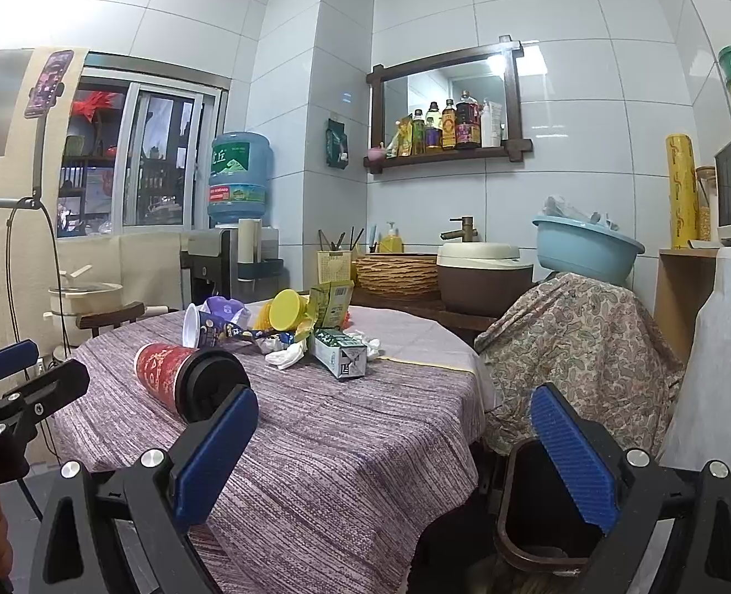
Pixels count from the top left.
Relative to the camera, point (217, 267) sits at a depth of 48.7 in.
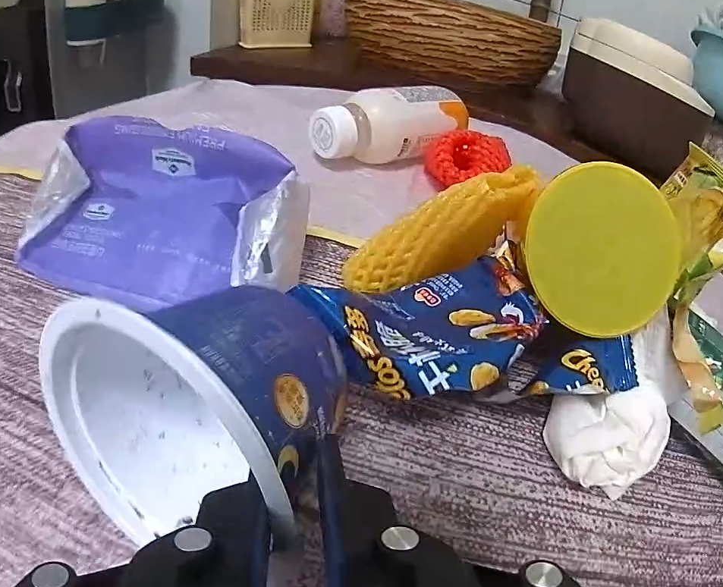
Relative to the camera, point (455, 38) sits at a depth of 23.4 in.
